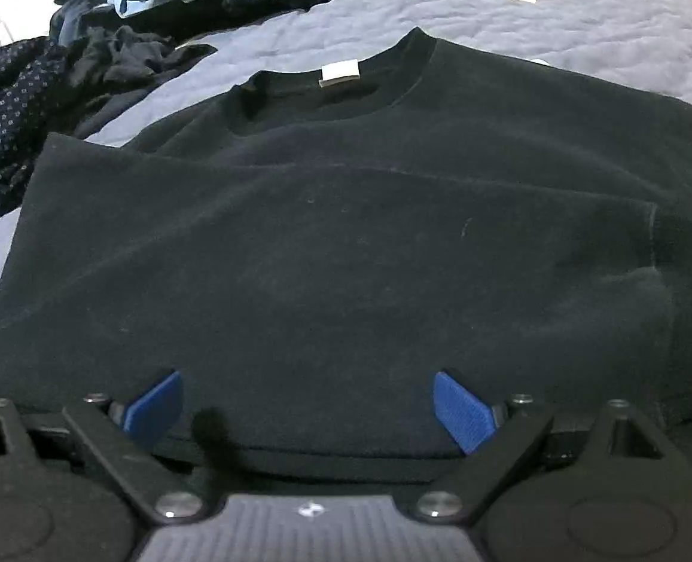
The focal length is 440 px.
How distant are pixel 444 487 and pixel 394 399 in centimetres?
8.5

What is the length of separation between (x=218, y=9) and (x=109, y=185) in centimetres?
46.1

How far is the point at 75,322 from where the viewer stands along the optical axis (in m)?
0.19

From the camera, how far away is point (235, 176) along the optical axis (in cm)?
27.2

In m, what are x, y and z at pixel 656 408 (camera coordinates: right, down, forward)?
(0.125, 0.051, 0.140)

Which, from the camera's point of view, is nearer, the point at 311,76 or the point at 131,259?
the point at 131,259

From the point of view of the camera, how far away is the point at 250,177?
267mm

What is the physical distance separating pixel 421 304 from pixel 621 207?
12.6cm

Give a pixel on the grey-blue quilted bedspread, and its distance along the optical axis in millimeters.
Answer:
(584, 17), 421 millimeters

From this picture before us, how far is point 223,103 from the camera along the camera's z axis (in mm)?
358

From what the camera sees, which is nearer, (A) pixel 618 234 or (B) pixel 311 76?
(A) pixel 618 234

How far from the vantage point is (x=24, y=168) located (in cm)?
38.8

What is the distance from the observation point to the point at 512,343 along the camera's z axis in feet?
0.56

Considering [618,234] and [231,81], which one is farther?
[231,81]

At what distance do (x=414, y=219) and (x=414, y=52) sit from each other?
0.20m

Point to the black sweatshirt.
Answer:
[346, 250]

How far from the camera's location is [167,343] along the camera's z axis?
181 mm

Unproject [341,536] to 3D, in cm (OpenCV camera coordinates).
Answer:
(0.0, 3.5, 5.4)

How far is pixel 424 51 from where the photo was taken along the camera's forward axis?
0.34 metres
